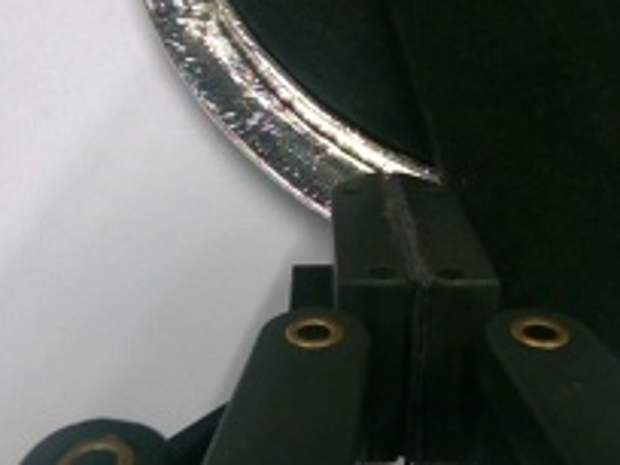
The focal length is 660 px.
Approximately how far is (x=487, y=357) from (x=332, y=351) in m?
0.017

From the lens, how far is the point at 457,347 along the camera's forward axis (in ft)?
0.249

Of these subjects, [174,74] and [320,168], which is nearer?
[320,168]

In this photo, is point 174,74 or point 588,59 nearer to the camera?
point 588,59

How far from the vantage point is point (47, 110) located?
0.130 metres

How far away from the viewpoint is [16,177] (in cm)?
12.3

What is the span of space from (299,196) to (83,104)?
0.171 feet

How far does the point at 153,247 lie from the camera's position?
4.56 inches

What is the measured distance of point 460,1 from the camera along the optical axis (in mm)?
120

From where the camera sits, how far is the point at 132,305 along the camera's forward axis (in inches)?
4.37

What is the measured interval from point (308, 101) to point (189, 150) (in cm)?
2.6

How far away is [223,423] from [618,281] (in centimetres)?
6.2

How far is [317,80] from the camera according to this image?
113 millimetres

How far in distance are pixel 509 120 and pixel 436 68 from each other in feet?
0.051

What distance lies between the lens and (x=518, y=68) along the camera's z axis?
4.36 inches

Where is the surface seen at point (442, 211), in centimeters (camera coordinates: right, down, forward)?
(1.8, -0.3, 9.0)

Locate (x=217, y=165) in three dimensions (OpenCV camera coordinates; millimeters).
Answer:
(-16, -12, 121)

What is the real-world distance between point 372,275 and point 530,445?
0.026m

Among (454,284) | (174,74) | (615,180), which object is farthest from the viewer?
(174,74)

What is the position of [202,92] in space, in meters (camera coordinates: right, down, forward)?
(-0.018, -0.024, 0.116)

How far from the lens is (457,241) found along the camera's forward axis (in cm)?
8.3

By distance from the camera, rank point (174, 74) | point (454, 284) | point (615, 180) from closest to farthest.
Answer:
point (454, 284) → point (615, 180) → point (174, 74)

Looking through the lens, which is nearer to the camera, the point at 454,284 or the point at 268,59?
the point at 454,284
